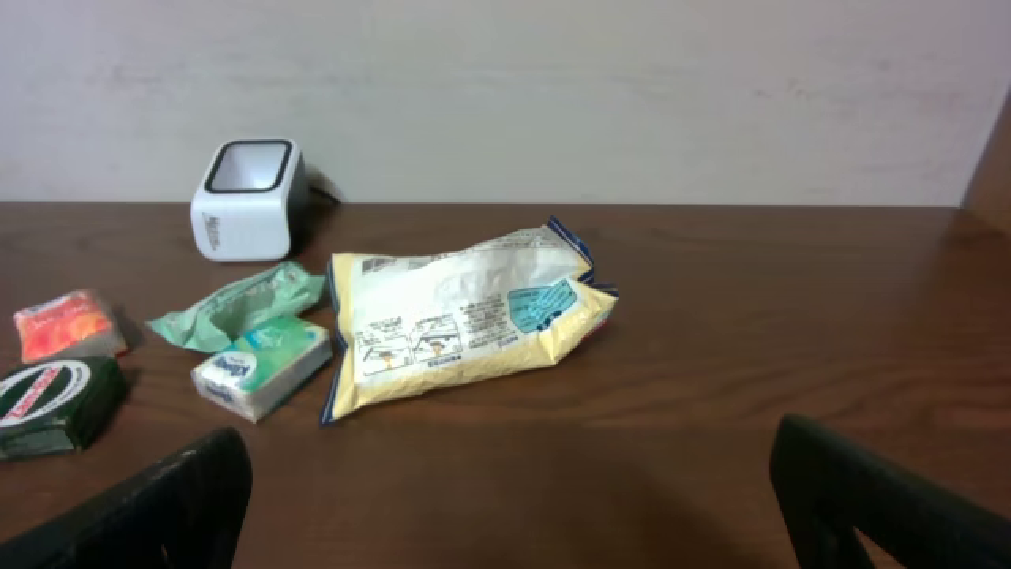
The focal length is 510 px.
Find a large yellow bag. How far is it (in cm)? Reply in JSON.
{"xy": [471, 315], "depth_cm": 33.2}
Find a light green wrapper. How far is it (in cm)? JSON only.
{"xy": [278, 291], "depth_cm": 39.4}
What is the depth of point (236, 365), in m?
0.315
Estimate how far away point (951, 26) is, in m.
0.499
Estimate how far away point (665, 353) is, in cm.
37.1
